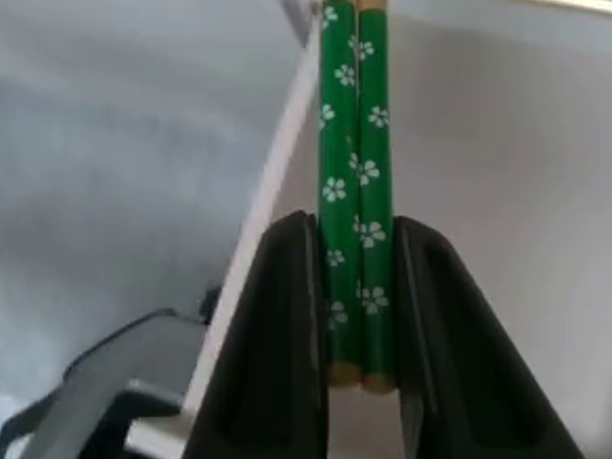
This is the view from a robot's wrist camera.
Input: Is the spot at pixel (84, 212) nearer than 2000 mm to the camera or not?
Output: Yes.
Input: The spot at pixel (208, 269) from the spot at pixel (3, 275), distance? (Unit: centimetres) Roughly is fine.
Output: Approx. 39 cm.
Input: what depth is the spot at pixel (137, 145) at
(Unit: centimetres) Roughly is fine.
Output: Approx. 110 cm.
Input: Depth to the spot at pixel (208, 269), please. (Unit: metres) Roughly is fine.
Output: Approx. 1.06 m.
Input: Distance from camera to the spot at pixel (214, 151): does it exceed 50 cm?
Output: Yes.
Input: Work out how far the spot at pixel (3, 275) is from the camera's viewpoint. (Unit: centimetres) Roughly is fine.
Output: Approx. 117 cm.
